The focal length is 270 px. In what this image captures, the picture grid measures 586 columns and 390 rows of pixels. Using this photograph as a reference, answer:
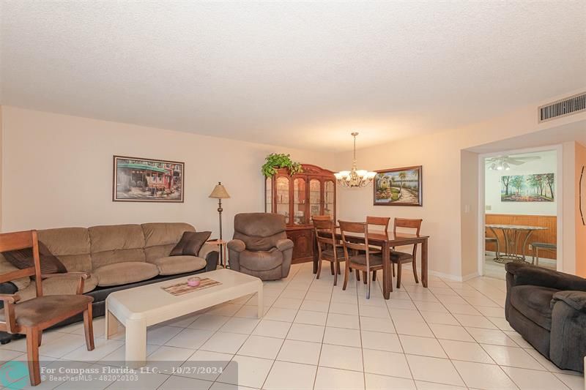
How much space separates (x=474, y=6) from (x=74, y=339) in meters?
3.85

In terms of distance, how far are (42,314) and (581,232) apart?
578cm

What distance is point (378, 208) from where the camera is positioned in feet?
17.4

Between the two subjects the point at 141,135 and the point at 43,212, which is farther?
the point at 141,135

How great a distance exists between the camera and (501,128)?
3.48 metres

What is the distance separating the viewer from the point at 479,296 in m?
3.40

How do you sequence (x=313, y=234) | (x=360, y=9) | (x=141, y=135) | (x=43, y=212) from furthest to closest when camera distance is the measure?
(x=313, y=234)
(x=141, y=135)
(x=43, y=212)
(x=360, y=9)

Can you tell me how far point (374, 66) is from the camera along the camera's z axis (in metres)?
2.20

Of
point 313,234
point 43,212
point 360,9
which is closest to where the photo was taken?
point 360,9

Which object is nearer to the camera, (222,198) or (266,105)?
(266,105)

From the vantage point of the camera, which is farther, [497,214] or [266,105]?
[497,214]

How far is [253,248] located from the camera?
4.38 meters

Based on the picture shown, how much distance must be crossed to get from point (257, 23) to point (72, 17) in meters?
1.13

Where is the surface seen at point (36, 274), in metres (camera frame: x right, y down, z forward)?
(-2.09, 0.65, 2.19)

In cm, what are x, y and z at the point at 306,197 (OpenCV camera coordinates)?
(28, 4, 550)

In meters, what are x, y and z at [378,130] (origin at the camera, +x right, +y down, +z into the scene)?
(1.32, -1.00, 4.16)

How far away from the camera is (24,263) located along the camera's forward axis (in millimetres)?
2424

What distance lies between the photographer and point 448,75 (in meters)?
2.36

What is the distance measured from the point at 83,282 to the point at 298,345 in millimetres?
1942

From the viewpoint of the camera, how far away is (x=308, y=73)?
233 centimetres

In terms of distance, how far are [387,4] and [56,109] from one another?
12.6 ft

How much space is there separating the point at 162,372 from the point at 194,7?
239 cm

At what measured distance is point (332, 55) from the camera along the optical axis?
6.70 feet
